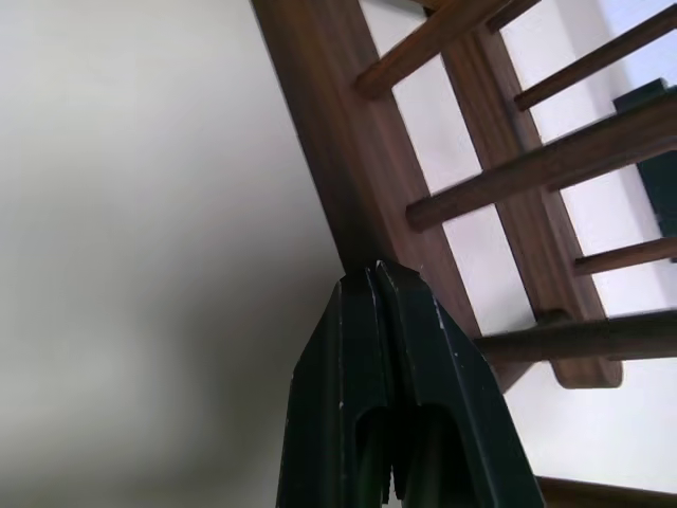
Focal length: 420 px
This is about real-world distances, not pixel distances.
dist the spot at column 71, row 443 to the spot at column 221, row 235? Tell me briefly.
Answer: About 4.7 cm, straight-line.
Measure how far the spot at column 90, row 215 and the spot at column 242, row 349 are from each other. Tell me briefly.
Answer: It comes to 4.0 cm.
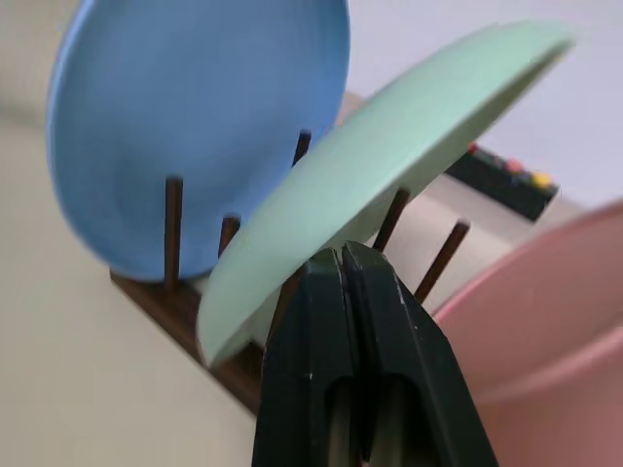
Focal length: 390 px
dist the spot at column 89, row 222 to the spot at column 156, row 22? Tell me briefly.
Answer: About 9.4 cm, straight-line.
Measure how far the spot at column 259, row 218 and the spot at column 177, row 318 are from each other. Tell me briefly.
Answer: It comes to 12.6 cm.
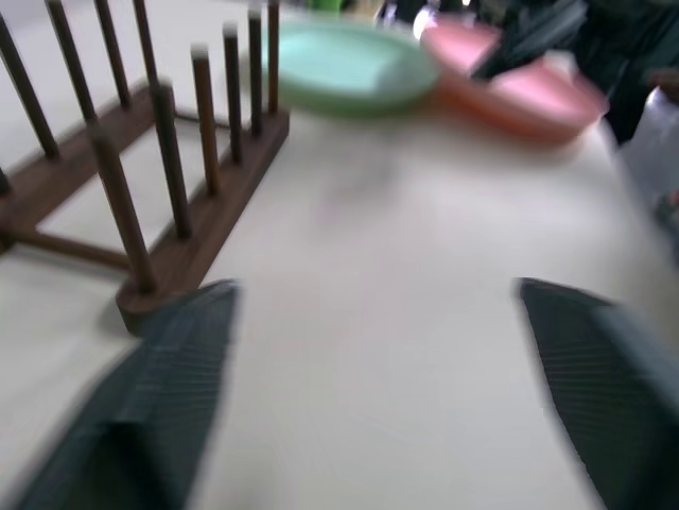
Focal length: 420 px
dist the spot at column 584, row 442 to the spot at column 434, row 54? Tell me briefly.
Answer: About 36.4 cm, straight-line.
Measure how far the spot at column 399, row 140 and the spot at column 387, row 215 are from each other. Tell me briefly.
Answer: It comes to 10.6 cm.
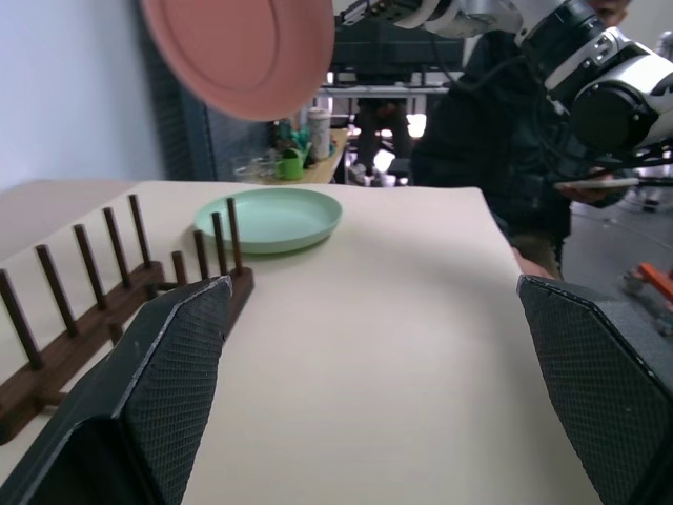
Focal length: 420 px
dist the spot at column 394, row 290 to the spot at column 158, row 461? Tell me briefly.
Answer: About 35.9 cm, straight-line.
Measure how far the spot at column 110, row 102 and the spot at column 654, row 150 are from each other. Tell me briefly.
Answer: It comes to 100.9 cm.
